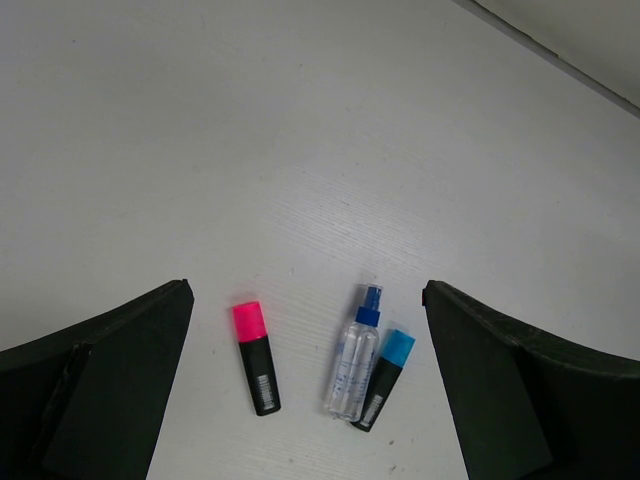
As the crow flies, pixel (488, 242) to the pink marker seen at (256, 357) is 11.4 inches.
In the real scene, pixel (340, 115) and pixel (183, 447) are separated by 13.9 inches, point to point.
The distance from the camera to the pink marker seen at (256, 357) is 14.1 inches.
The camera depth at pixel (340, 115) is 16.0 inches.
Straight-line distance, pixel (473, 251) to pixel (9, 136): 18.1 inches.
The depth of pixel (473, 251) is 17.5 inches.
